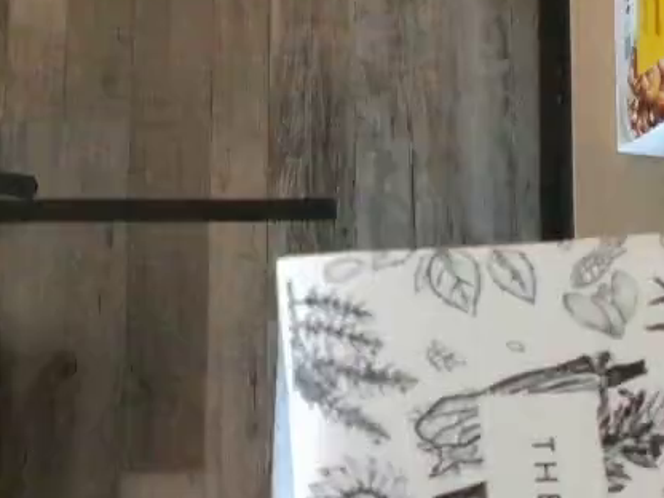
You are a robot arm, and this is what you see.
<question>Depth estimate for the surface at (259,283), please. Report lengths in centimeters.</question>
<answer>Its depth is about 76.3 cm.</answer>
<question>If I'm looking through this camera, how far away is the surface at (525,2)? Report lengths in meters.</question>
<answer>It's roughly 0.839 m from the lens.</answer>
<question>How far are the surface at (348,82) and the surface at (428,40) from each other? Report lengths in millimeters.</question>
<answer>Looks like 78 mm.</answer>
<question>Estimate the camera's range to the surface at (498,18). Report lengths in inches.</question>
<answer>Looks like 32.8 in.</answer>
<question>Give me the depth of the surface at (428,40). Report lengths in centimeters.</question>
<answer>Roughly 82.2 cm from the viewpoint.</answer>
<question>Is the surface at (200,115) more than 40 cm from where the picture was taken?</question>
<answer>Yep.</answer>
